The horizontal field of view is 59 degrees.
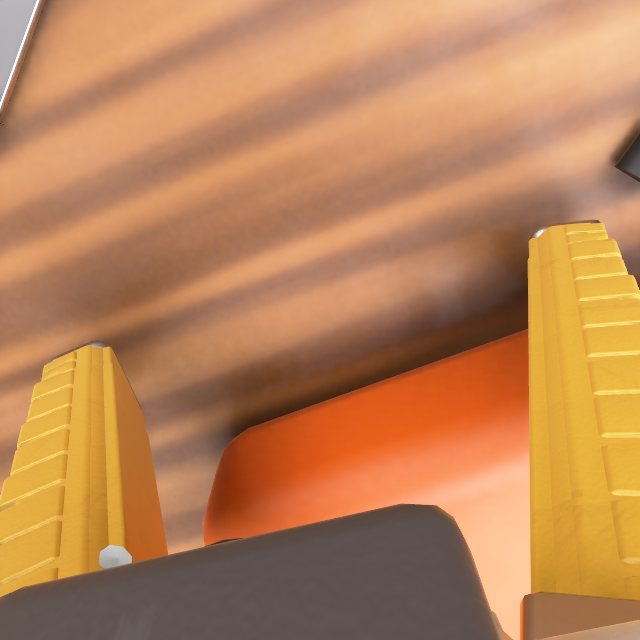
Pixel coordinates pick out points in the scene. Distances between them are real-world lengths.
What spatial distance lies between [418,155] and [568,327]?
7.5 cm

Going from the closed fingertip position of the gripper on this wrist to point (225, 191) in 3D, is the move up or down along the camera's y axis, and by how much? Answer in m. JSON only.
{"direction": "up", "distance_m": 0.039}

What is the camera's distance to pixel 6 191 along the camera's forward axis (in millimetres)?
166

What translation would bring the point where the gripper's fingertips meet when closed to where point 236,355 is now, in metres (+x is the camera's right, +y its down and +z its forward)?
(-0.029, 0.010, 0.018)

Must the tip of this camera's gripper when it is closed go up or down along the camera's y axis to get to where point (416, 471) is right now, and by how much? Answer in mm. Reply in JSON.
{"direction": "down", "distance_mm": 36}

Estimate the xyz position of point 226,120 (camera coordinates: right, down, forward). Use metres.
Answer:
(-0.026, -0.055, 0.157)

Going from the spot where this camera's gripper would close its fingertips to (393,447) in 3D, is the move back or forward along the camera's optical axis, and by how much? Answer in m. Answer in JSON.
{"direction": "back", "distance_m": 0.020}

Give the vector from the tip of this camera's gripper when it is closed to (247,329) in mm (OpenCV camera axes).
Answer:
(-25, 1, 14)

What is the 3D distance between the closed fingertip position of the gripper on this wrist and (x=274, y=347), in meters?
0.024

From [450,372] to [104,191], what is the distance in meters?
0.114

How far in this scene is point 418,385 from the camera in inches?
6.60

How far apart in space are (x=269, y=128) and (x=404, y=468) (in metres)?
0.098

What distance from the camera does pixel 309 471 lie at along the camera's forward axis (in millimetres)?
154

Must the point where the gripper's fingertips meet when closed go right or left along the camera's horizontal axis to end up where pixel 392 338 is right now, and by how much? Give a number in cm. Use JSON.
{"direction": "right", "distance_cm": 2.2}

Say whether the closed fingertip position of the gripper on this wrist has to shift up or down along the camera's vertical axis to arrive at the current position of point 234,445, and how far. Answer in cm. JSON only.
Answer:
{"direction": "down", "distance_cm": 3.8}

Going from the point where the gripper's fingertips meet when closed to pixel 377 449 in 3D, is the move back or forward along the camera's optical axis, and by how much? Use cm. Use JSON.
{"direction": "back", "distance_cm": 1.9}

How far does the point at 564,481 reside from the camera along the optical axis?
2.94 inches

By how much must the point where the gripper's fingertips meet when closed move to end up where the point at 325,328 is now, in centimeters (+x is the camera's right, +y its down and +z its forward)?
(0.1, 0.1, 1.4)

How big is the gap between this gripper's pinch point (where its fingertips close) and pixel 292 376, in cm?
2.9

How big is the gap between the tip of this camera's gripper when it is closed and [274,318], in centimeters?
2.0
